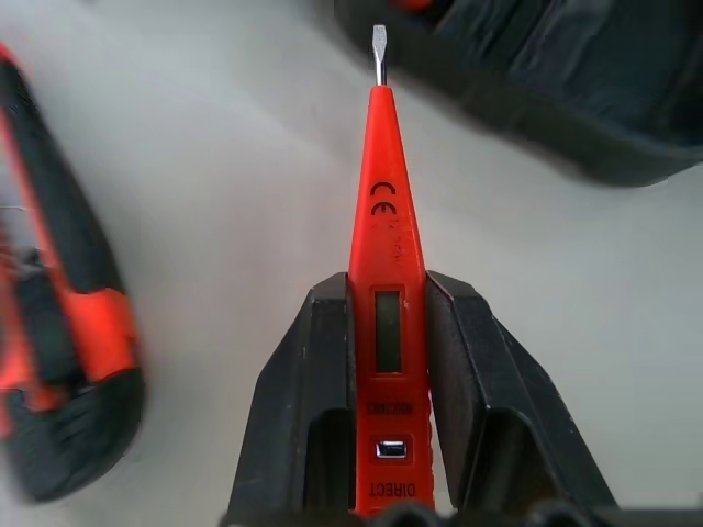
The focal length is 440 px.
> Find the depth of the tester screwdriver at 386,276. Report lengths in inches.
3.5 inches
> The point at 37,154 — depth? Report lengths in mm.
114 millimeters
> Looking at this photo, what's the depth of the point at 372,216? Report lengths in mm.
91 millimeters
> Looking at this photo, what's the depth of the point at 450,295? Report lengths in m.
0.079 meters
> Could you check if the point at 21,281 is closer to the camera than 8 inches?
yes
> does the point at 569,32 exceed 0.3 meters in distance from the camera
no
